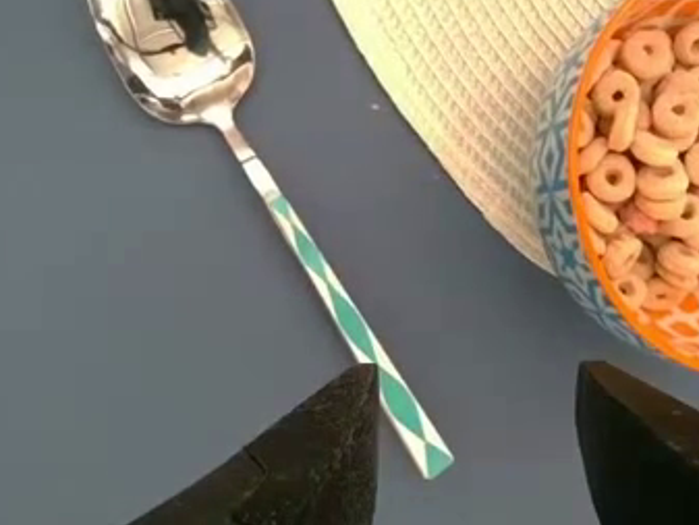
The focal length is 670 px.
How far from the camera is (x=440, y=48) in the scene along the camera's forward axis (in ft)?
0.719

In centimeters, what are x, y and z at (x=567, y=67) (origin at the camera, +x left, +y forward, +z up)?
(-5.8, 17.6, 5.2)

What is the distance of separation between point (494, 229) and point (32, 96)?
0.477ft

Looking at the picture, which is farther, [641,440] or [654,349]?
[654,349]

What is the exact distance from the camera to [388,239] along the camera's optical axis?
0.724ft

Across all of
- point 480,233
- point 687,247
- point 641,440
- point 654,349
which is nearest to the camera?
point 641,440

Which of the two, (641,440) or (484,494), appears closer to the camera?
(641,440)

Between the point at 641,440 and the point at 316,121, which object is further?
the point at 316,121

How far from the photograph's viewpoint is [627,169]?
0.625ft

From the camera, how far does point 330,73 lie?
8.48 inches

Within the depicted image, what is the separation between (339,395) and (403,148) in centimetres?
14.4

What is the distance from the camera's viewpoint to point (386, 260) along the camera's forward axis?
0.725 feet

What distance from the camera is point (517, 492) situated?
23.3cm

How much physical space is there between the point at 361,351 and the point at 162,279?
65 mm

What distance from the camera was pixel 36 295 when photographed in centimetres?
20.0

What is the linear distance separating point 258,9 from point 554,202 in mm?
108

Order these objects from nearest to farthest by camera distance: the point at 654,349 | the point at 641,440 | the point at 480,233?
the point at 641,440
the point at 654,349
the point at 480,233

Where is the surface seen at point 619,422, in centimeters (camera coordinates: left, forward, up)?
(-3.4, 8.2, -2.0)

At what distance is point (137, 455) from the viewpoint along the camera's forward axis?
8.15 inches

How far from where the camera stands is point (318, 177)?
21.6 centimetres

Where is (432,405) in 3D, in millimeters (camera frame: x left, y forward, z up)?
(-28, 225, -48)

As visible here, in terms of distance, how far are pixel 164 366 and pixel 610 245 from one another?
0.139 m

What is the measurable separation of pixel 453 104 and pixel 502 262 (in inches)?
2.20
